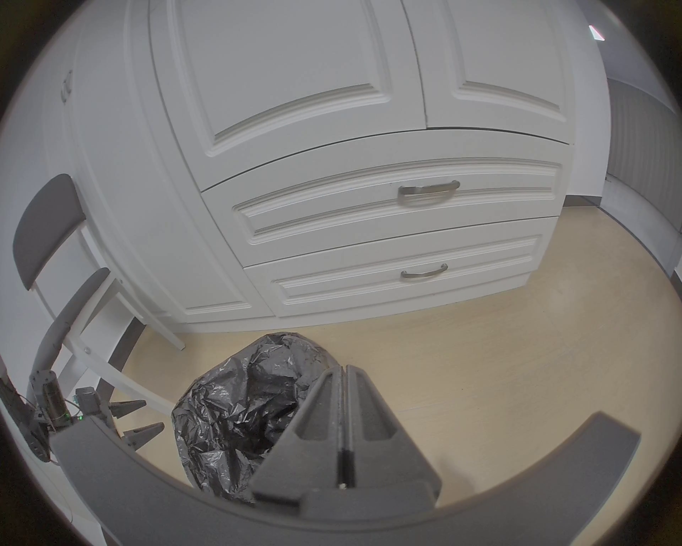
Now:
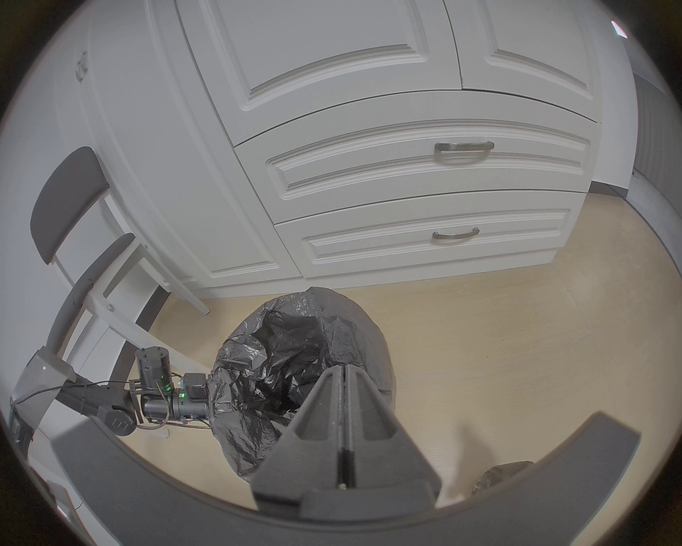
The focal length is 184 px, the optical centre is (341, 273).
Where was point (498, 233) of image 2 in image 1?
[468, 266]
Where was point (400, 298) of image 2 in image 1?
[374, 335]
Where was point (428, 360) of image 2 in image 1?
[403, 397]
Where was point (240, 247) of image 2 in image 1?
[212, 287]
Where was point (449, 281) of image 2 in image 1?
[422, 314]
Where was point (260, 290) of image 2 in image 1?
[234, 328]
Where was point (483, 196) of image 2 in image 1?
[451, 233]
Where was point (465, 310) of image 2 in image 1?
[439, 343]
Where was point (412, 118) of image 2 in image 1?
[375, 163]
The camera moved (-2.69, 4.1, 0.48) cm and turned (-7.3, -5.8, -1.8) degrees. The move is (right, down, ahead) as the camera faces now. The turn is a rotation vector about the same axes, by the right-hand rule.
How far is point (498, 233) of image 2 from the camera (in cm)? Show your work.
In image 1: (468, 266)
Lens distortion: too large to triangulate
Depth: about 34.9 cm
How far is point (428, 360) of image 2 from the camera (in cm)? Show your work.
In image 1: (403, 397)
Lens distortion: too large to triangulate
Depth: about 36.3 cm
